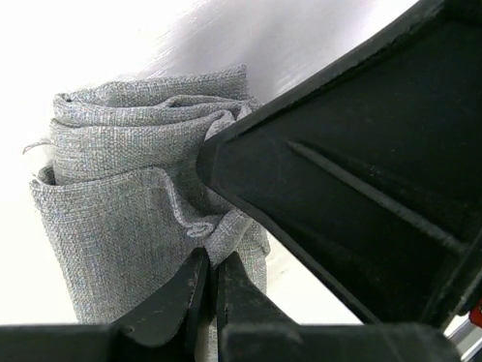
side shift to align with the cloth at [124, 203] (centimeters; positive means left): +3.0
